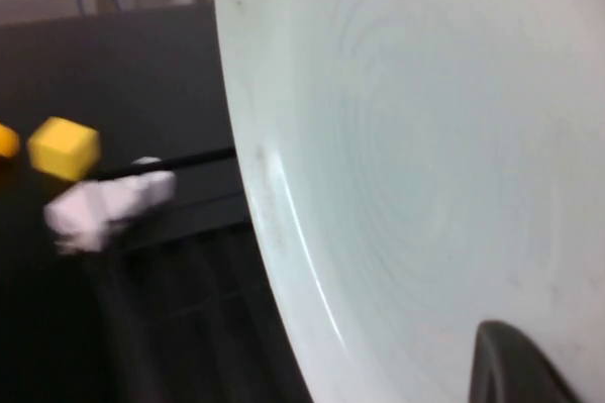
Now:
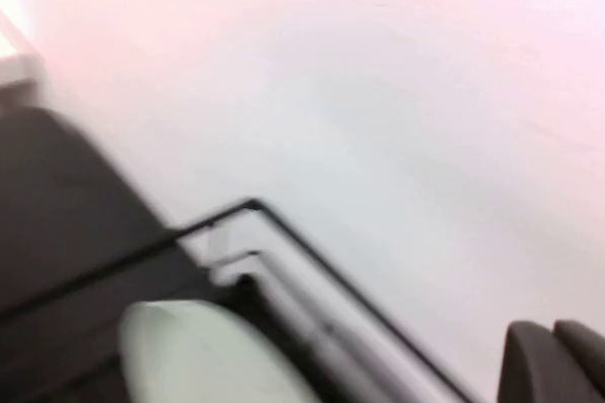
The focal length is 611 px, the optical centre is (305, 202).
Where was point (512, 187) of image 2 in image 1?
out of view
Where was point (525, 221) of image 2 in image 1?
out of view
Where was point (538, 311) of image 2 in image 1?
out of view
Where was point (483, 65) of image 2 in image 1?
out of view
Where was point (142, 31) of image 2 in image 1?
out of view
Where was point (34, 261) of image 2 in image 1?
[220, 122]
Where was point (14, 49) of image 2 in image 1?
out of view
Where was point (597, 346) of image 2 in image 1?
on the gripper
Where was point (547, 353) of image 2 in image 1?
on the gripper
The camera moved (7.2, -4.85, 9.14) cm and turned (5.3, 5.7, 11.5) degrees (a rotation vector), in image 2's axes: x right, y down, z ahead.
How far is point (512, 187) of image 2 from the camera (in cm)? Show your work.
Match in image 1: out of view, so can't triangulate
Depth ≈ 30.2 cm
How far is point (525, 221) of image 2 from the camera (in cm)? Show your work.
Match in image 1: out of view, so can't triangulate
Depth ≈ 30.5 cm
